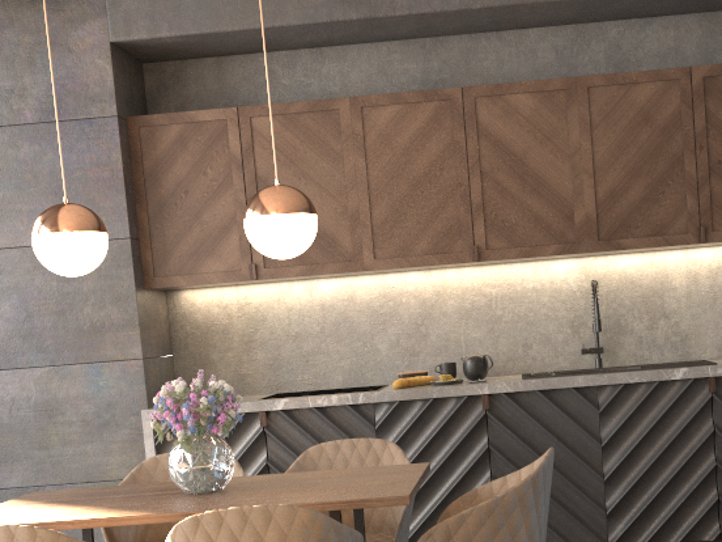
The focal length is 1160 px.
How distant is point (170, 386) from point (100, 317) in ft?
7.25

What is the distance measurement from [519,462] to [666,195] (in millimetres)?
1517

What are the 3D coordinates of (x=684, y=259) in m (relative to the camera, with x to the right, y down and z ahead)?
(1.71, -0.07, 6.04)

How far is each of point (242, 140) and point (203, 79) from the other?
589mm

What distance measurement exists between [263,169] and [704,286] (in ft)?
7.76

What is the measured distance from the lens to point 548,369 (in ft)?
20.1

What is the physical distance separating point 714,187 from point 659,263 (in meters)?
0.55

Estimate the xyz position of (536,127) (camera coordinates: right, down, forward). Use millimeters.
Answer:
(878, -709, 5830)

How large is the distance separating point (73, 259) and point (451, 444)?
2376mm

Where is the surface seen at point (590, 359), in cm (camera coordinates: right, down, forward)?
(122, 46, 608)

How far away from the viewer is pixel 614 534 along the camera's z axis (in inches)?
216

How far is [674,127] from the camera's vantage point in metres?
5.74

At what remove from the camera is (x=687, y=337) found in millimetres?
6017

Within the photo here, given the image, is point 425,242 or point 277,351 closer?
point 425,242

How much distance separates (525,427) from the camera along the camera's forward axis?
557 centimetres

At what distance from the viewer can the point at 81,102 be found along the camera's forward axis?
19.7ft

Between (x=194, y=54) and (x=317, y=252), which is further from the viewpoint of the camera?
(x=194, y=54)

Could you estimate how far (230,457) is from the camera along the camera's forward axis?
3.83m

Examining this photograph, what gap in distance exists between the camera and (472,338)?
618 centimetres

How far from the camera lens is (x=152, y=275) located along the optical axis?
606 centimetres
